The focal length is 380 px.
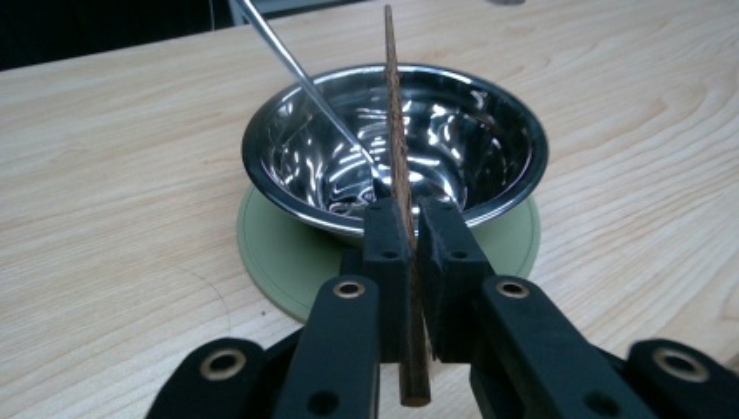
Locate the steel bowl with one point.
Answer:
(487, 145)

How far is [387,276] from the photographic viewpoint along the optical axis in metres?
0.080

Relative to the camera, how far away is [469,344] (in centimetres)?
8.0

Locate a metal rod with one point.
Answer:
(300, 74)

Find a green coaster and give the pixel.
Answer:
(284, 254)

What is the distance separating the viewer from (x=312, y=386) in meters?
0.050

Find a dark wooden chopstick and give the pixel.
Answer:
(400, 131)
